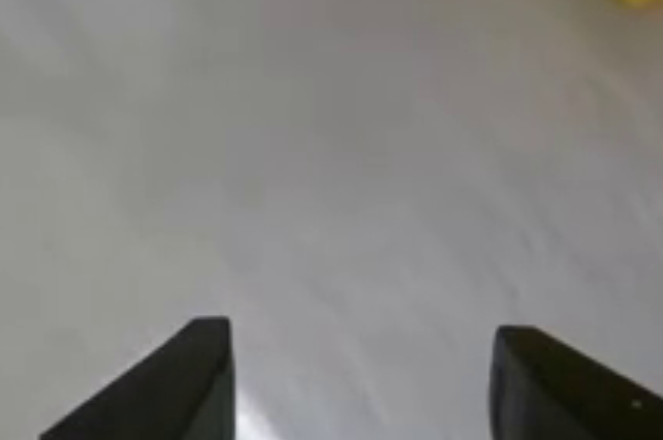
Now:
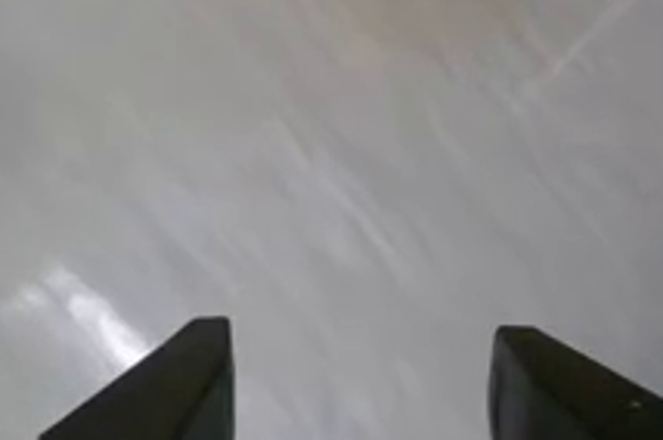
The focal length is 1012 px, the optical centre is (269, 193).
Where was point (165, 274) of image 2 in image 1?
[387, 349]
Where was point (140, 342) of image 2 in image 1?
[362, 411]
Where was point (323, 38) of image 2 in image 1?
[541, 138]
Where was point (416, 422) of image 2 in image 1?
out of view
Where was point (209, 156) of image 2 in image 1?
[431, 241]
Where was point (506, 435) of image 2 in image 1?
on the gripper
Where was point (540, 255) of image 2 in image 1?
out of view
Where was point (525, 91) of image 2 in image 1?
out of view
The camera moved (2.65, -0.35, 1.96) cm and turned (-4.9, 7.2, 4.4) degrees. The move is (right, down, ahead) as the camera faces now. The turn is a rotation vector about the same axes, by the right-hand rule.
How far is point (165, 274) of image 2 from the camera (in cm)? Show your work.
In image 1: (387, 349)
Lens distortion: small
Without the rotation = (387, 349) rotated by (4.9, -7.2, -4.4) degrees = (267, 256)
Parallax in x = 267 − 165 = 102 px
Pixels from centre = 267 − 269 = -2 px
Depth = (focal length × move right − pixels from centre × move ahead) ÷ parallax = (1012 × 2.65 − (-2) × 1.96) ÷ 102 = (2681.8 − (-3.92)) ÷ 102 = 2685.72 ÷ 102 = 26.3 cm
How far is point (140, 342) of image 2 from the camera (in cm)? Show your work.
In image 1: (362, 411)
Lens distortion: small
Without the rotation = (362, 411) rotated by (4.9, -7.2, -4.4) degrees = (247, 318)
Parallax in x = 247 − 140 = 107 px
Pixels from centre = 247 − 269 = -22 px
Depth = (focal length × move right − pixels from centre × move ahead) ÷ parallax = (1012 × 2.65 − (-22) × 1.96) ÷ 107 = (2681.8 − (-43.12)) ÷ 107 = 2724.92 ÷ 107 = 25.5 cm
